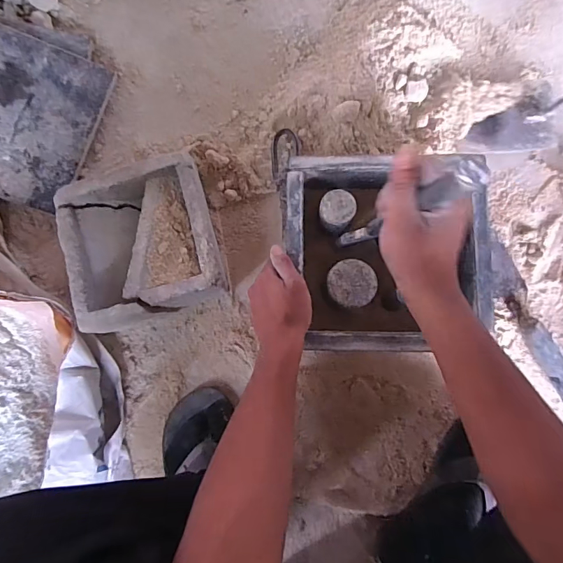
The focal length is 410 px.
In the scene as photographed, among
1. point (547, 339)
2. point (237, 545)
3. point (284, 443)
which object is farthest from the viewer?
point (547, 339)

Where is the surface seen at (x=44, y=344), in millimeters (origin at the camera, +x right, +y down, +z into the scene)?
(-360, 96, 596)

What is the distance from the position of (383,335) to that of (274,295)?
0.144m

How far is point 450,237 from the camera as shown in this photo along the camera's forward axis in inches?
13.31

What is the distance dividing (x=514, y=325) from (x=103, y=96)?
715mm

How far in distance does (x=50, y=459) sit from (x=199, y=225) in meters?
0.354

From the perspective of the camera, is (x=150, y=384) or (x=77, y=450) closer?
(x=77, y=450)

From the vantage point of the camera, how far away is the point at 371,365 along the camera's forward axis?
607 millimetres

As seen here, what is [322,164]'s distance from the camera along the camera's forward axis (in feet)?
1.704

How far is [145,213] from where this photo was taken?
54.3 cm

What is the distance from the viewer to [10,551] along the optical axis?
0.214 meters

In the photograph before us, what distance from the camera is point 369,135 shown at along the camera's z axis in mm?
616

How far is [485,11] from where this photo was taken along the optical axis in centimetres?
67.3

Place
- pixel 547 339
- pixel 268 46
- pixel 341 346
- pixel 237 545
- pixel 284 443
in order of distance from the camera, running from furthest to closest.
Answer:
pixel 268 46
pixel 547 339
pixel 341 346
pixel 284 443
pixel 237 545

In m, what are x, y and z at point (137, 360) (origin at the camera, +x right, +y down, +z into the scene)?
(-0.221, 0.121, 0.609)

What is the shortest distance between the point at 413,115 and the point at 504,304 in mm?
316

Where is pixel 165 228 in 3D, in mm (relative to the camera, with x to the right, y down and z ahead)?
(-158, -72, 542)

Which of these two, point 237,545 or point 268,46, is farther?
point 268,46

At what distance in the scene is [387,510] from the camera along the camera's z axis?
589 mm

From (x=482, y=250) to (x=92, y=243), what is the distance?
506mm

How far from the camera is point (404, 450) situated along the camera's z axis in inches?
23.78

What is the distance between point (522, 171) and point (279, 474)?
0.582 m
